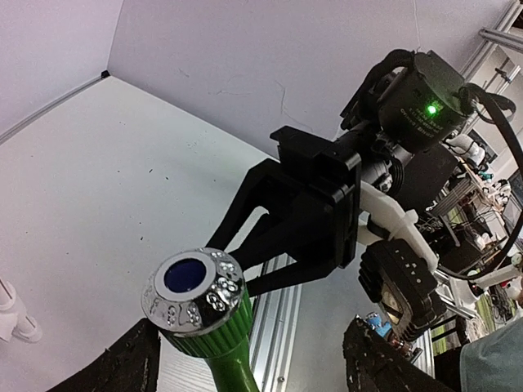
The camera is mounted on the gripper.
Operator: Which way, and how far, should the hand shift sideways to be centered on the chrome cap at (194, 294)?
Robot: Left by 2.0 centimeters
